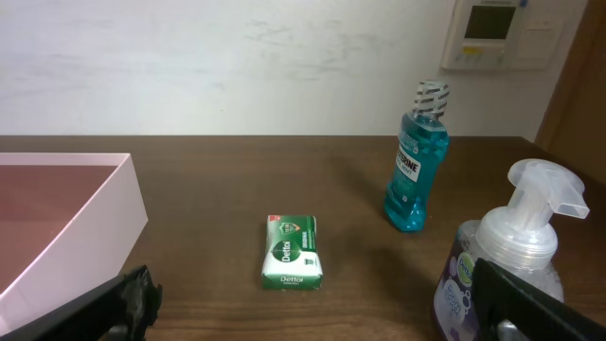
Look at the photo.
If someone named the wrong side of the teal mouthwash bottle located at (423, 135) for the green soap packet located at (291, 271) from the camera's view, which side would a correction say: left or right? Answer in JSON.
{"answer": "left"}
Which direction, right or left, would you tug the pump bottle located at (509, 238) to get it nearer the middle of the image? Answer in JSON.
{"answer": "left"}
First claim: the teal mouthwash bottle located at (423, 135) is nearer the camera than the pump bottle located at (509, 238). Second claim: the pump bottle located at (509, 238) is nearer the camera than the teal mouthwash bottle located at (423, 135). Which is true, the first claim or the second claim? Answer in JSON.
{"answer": "the second claim"}
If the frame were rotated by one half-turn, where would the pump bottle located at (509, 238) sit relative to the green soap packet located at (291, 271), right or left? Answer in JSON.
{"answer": "left"}
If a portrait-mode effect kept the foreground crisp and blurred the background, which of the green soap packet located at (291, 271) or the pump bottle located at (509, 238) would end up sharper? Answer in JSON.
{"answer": "the pump bottle"}
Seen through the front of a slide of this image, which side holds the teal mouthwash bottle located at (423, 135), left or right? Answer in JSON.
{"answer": "right"}
